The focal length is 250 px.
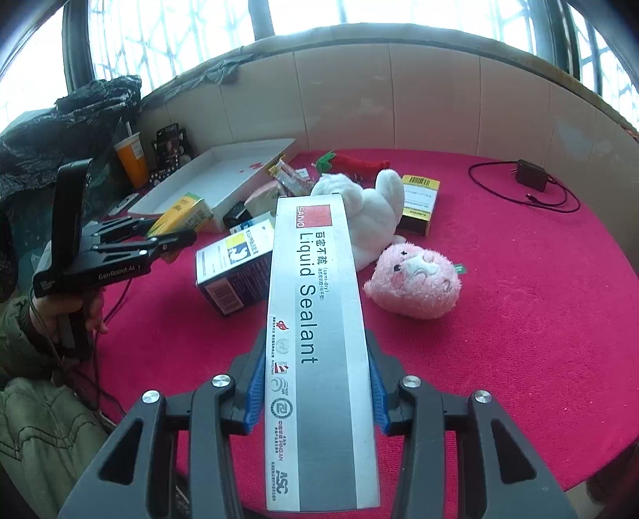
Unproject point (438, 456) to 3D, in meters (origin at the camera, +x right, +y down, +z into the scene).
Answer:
(0.030, 0.047, 0.043)

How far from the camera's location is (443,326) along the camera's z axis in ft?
0.585

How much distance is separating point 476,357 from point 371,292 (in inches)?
4.00

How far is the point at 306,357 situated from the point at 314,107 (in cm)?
53.4

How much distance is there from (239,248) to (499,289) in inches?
9.80

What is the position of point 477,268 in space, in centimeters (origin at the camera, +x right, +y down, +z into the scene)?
(16.5, -0.2, 21.4)

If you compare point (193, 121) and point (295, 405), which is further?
point (193, 121)

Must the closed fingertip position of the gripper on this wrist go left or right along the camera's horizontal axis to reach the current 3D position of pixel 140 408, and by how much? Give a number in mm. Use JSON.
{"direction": "left", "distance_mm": 57}

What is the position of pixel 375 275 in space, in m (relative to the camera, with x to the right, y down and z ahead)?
(0.046, 0.003, 0.189)

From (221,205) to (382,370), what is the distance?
30.3 cm

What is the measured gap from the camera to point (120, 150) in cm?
45.4

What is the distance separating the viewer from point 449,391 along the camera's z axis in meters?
0.140

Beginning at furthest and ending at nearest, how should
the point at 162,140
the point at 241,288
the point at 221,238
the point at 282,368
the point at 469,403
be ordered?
1. the point at 162,140
2. the point at 221,238
3. the point at 241,288
4. the point at 282,368
5. the point at 469,403

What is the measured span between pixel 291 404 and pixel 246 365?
0.073 feet

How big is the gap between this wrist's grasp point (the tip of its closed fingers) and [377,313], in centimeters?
8.6

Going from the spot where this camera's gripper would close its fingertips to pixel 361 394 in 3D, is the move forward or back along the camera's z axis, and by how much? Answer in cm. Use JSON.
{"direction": "back", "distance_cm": 4.7}

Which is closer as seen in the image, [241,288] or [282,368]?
[282,368]

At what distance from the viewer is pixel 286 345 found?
96 millimetres

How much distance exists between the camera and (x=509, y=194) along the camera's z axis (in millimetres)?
309

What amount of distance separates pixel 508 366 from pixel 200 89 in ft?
2.489

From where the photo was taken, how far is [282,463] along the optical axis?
2.55 inches

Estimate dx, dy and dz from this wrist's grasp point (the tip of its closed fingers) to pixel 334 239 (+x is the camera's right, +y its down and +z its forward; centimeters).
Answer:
(0.8, -5.3, 0.1)

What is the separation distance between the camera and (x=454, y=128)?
0.407 m

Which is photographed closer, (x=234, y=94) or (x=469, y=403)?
(x=469, y=403)

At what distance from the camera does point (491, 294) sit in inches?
7.43

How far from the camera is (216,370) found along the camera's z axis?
7.04 inches

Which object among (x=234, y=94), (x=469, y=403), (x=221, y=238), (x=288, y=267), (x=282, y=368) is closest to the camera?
(x=469, y=403)
